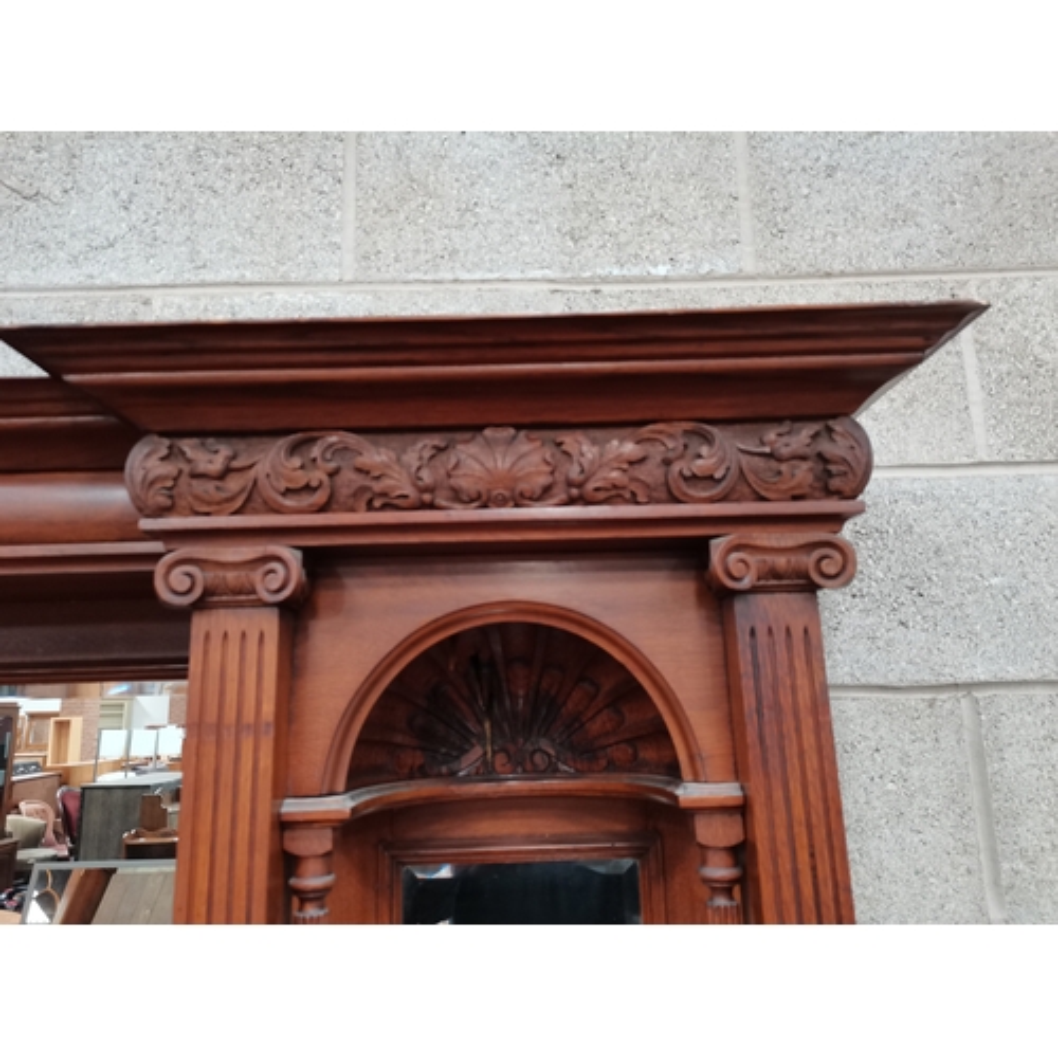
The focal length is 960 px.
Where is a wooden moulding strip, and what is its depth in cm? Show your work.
Position in the image: (508, 525)
Endpoints: (147, 532), (864, 506)
Size in the image = sqrt((864 - 147)^2 + (532 - 506)^2) = 717 px
True size: about 60.5 cm
Distance from the camera = focal length * true size / size in the image = 960 * 60.5 / 717 = 81.0 cm
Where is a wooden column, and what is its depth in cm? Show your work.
Position in the image: (783, 720)
Endpoints: (771, 538), (800, 919)
Size in the image = sqrt((800 - 771)^2 + (919 - 538)^2) = 382 px
True size: about 31.7 cm
Distance from the camera = focal length * true size / size in the image = 960 * 31.7 / 382 = 79.7 cm
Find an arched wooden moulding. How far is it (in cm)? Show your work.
Position in the image: (511, 703)
Endpoints: (345, 712), (676, 699)
Size in the image = sqrt((676 - 345)^2 + (712 - 699)^2) = 331 px
True size: about 33.9 cm
Distance from the camera = focal length * true size / size in the image = 960 * 33.9 / 331 = 98.3 cm
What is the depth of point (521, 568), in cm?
85.4
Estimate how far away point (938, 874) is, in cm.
107.1
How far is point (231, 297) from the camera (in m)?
1.236
